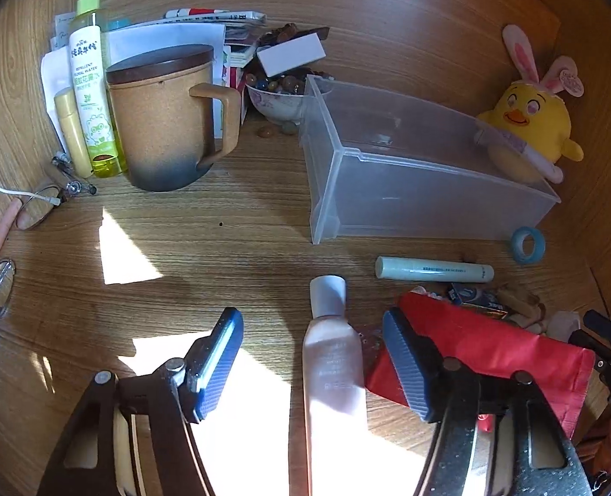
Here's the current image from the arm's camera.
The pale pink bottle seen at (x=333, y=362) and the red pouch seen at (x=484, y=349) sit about 7.6 cm from each other.
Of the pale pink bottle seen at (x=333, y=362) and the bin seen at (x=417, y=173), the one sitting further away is the bin.
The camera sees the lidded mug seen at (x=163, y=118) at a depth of 15.0 cm.
